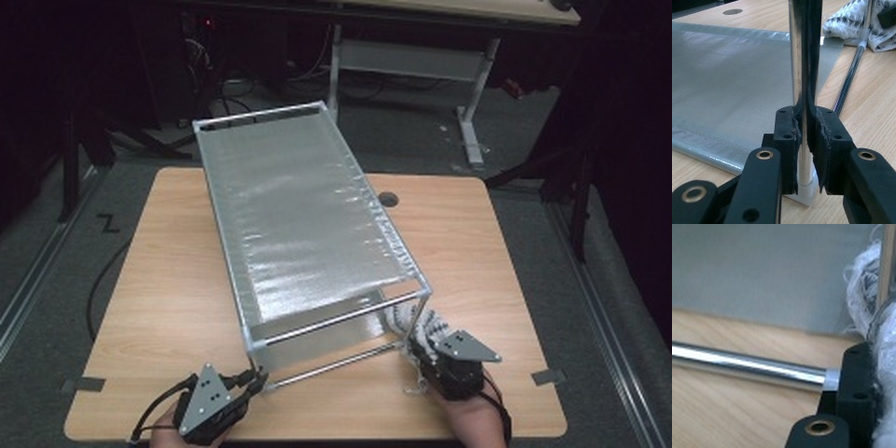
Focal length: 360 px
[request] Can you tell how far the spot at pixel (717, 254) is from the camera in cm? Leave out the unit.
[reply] 21.8
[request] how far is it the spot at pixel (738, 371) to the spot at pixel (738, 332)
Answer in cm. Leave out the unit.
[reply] 2.4
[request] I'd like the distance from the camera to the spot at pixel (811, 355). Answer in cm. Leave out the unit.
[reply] 16.1
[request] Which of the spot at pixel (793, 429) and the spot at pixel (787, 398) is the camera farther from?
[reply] spot at pixel (787, 398)
